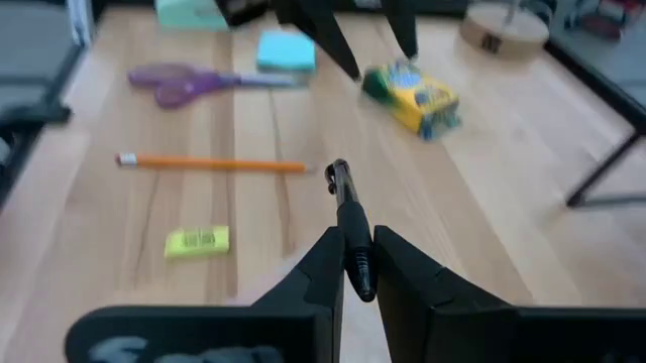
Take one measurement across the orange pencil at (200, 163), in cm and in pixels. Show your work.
Physical span ≈ 18.1 cm
Edge pixels: (115, 159), (309, 169)
Apparent span = √((309 - 115)² + (169 - 159)²) = 194 px
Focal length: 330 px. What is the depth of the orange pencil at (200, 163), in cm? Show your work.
Depth = focal length · physical span / apparent span = 330 · 18.1 / 194 = 30.8 cm
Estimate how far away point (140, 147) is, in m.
0.320
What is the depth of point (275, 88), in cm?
40.7
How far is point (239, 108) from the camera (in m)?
0.375
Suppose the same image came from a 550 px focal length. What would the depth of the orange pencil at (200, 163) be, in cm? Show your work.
Depth = focal length · physical span / apparent span = 550 · 18.1 / 194 = 51.3 cm
